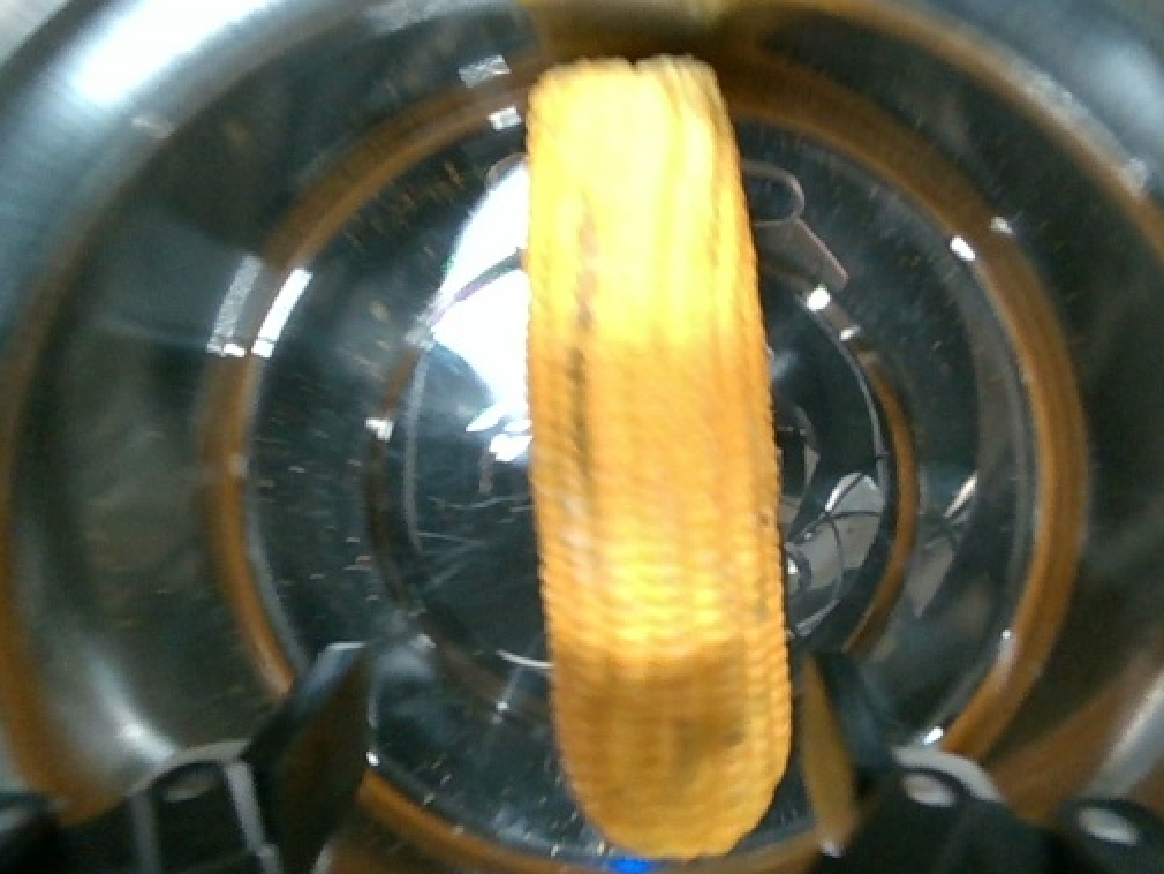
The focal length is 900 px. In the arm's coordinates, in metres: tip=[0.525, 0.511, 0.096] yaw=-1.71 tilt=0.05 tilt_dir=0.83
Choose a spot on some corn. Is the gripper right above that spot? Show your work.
Corn: at (655, 483)
Where the gripper would land: (602, 649)
Gap right in the picture ≈ 0.011 m
Gap up in the picture ≈ 0.034 m
Picture right, in the arm's axes = (cos(yaw), sin(yaw)) = (cos(-1.71), sin(-1.71)) = (-0.139, -0.990)
Picture up, in the arm's axes = (-sin(yaw), cos(yaw)) = (0.990, -0.139)
Move = gap right * picture right + gap up * picture up = 0.011 * (-0.139, -0.990) + 0.034 * (0.990, -0.139) = (0.032, -0.016) m
Goal = tip + move = (0.525, 0.511) + (0.032, -0.016) = (0.557, 0.495) m
Length of the move = sqrt(0.032^2 + (-0.016)^2) = 0.036 m
Lined up (within 0.02 m)? 0.036 >= 0.02, so no
